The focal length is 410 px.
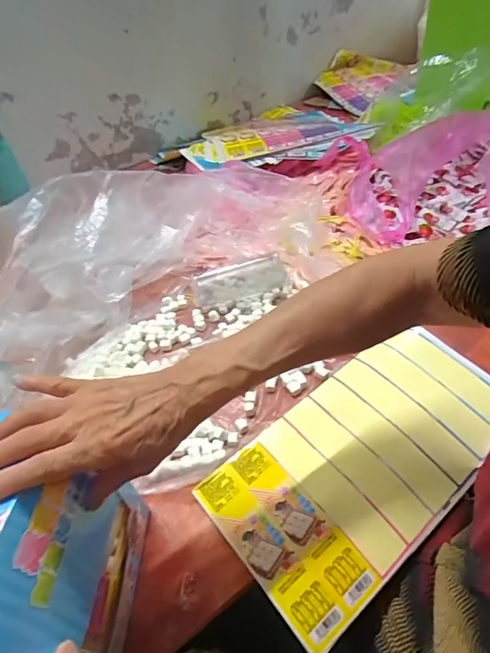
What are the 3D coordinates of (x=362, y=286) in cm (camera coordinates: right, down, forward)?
(8.9, -3.1, 31.4)

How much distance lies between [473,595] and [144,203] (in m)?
0.663

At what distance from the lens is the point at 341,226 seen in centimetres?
69.1

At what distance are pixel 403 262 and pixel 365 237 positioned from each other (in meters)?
0.381

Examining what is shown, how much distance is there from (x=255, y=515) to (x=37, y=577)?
0.668ft

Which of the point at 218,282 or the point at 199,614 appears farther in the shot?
the point at 218,282

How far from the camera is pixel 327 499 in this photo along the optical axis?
0.399 meters

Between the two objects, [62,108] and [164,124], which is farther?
[164,124]

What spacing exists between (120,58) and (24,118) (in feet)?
1.707

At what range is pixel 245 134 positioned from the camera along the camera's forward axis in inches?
35.82

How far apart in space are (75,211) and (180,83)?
732mm

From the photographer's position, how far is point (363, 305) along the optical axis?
311 mm

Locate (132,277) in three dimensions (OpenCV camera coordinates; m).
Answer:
(-0.165, -0.073, 0.607)

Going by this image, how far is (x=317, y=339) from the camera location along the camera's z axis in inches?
12.42

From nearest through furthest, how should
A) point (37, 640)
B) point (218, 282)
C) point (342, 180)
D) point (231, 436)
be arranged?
point (37, 640)
point (231, 436)
point (218, 282)
point (342, 180)

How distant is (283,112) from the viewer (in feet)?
3.864

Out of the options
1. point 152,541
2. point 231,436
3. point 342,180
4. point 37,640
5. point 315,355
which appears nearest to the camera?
point 37,640

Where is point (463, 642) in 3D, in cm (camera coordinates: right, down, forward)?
(12.9, 18.7, 24.4)

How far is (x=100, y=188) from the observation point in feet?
2.044

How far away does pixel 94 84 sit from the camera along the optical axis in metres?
0.904

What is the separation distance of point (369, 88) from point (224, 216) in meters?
0.738

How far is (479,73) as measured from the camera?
2.492 feet

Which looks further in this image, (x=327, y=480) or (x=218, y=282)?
(x=218, y=282)
